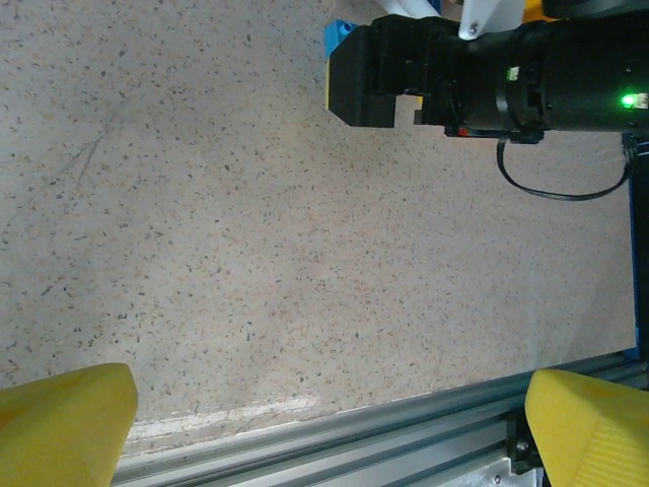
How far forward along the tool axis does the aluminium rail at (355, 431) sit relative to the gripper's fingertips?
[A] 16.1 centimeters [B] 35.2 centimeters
A
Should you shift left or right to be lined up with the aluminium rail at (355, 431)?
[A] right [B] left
A
